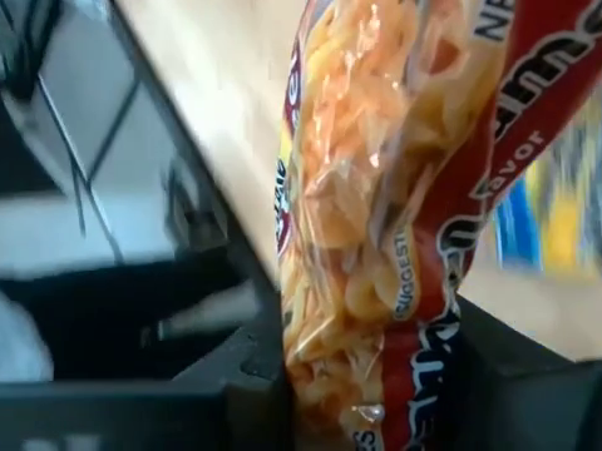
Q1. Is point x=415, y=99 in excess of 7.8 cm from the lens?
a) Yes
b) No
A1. b)

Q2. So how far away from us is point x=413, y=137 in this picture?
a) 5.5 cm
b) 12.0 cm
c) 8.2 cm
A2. a)

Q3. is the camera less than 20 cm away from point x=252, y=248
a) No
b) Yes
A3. a)

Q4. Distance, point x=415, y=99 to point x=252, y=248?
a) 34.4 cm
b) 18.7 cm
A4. a)

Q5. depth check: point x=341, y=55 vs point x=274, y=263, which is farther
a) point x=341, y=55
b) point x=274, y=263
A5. b)

